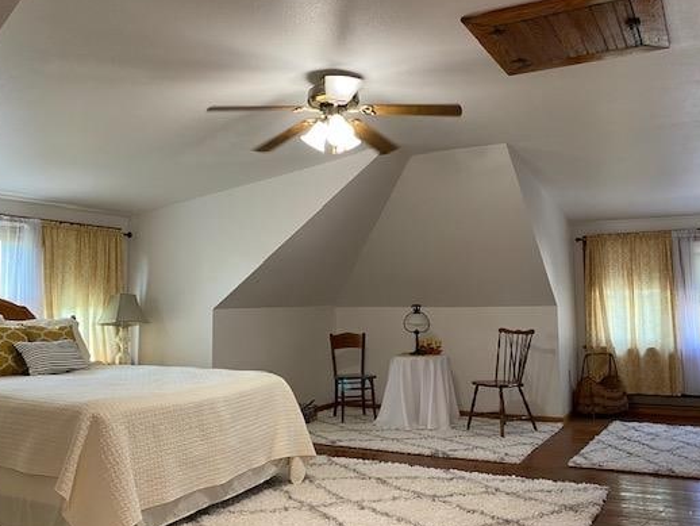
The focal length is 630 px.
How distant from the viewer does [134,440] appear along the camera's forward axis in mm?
3016

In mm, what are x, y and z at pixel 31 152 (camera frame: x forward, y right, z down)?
(4108, -2065, -719)

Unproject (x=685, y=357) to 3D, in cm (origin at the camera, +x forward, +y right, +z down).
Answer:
(698, 368, 104)

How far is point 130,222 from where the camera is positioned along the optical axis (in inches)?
246

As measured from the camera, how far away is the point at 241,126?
3959mm

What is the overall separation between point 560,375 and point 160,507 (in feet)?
14.0

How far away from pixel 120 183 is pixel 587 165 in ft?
12.3

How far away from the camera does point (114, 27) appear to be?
101 inches

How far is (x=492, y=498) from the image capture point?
12.0 ft

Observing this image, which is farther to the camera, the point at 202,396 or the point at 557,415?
the point at 557,415

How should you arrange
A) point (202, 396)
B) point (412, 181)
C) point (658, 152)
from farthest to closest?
point (412, 181) → point (658, 152) → point (202, 396)

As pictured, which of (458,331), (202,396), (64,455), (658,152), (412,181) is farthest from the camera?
(458,331)

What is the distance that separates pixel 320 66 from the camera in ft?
10.2

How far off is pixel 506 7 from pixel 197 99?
5.63ft

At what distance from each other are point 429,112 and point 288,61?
741mm

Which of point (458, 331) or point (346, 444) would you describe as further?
point (458, 331)

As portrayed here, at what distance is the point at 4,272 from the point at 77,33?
3.19m

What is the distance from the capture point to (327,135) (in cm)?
344

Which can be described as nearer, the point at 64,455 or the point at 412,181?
the point at 64,455

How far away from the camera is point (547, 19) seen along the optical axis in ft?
8.39

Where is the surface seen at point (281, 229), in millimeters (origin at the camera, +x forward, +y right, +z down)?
(5333, -574, -284)

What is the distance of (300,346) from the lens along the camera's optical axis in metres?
6.69

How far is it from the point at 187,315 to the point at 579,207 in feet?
13.9
